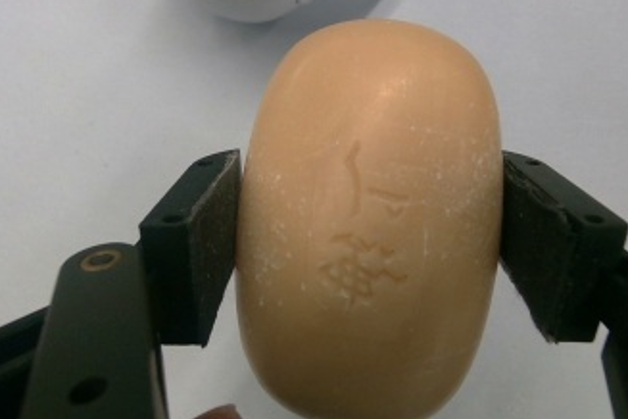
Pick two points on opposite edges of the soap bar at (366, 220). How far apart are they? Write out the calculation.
Real size ≈ 5.7 cm
Edges: (241, 213), (498, 228)
Size in the image = √((498 - 241)² + (228 - 213)²) = 257 px
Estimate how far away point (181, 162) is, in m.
0.195
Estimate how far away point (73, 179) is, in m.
0.195
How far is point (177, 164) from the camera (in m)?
0.195
